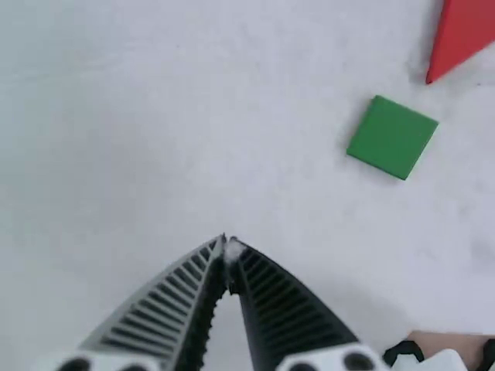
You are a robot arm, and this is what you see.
Determine the physical width of the green square. Answer in centimetres. Answer: 3.5
How far is the green square at [392, 135] away from the red triangle at [466, 27]? Answer in centimetres. Answer: 5.9
What's the distance from my viewpoint to the red triangle? Answer in centimetres. Answer: 16.5
What's the depth to the green square? Answer in centimetres. Answer: 18.7
